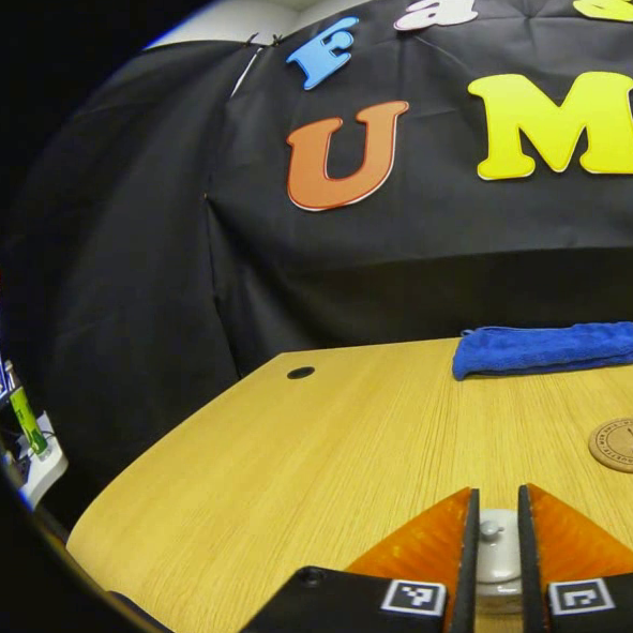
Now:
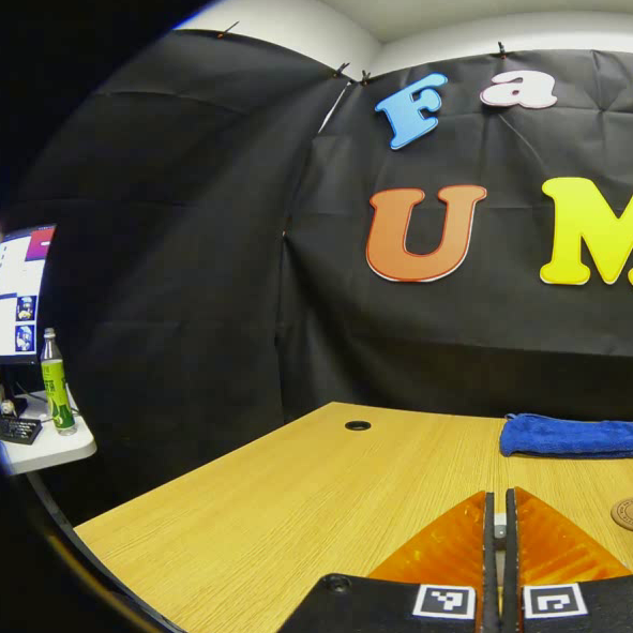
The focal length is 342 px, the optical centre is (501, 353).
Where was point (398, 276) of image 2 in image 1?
[324, 205]
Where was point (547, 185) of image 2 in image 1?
[474, 85]
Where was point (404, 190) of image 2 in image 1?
[320, 122]
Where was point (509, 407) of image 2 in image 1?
[464, 322]
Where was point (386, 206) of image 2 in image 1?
[303, 141]
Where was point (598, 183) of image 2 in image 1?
[531, 77]
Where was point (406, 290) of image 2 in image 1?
[334, 217]
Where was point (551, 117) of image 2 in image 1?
[472, 29]
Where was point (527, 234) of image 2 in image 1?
[458, 135]
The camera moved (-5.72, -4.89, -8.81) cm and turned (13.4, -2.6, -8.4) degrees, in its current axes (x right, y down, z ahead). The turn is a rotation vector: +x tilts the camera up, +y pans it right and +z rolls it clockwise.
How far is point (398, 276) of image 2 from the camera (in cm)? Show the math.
Match in image 1: (324, 205)
Lens distortion: too large to triangulate
Estimated depth: about 76.7 cm
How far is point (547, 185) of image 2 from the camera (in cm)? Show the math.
Match in image 1: (474, 85)
Lens distortion: too large to triangulate
Estimated depth: about 71.5 cm
